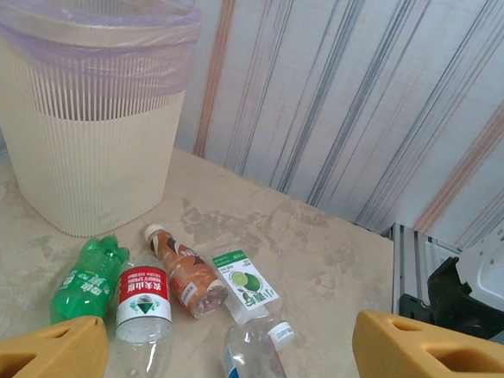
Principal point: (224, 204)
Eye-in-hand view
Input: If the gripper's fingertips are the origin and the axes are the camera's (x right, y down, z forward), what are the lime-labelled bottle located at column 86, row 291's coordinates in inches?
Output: (-6.0, 2.4, 10.9)
